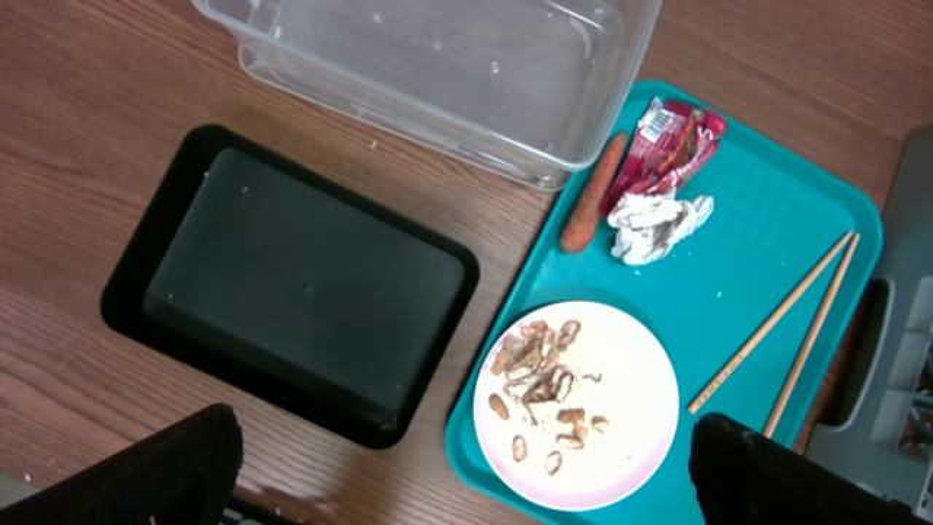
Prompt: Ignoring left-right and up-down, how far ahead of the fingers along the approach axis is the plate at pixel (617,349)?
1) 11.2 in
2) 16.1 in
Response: 1) 11.2 in

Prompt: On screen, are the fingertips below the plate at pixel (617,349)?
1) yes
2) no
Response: 1) yes

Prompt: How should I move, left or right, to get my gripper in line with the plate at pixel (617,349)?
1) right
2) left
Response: 1) right

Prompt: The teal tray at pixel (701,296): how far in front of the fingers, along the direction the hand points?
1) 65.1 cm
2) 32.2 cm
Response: 2) 32.2 cm

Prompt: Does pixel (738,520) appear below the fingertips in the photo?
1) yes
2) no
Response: 1) yes

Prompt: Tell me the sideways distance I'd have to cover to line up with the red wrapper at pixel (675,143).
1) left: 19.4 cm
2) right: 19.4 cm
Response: 2) right: 19.4 cm

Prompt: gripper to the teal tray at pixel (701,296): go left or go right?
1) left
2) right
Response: 2) right

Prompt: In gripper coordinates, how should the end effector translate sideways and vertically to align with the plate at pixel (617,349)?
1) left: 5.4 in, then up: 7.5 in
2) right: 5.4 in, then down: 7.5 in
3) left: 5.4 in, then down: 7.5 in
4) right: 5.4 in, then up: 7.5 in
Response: 2) right: 5.4 in, then down: 7.5 in

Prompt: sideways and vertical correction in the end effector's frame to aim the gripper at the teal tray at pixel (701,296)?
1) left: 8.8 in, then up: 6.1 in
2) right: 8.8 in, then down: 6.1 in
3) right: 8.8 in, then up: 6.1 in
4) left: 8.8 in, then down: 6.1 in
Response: 2) right: 8.8 in, then down: 6.1 in

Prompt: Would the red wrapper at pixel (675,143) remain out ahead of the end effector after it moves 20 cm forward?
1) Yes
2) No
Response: 1) Yes

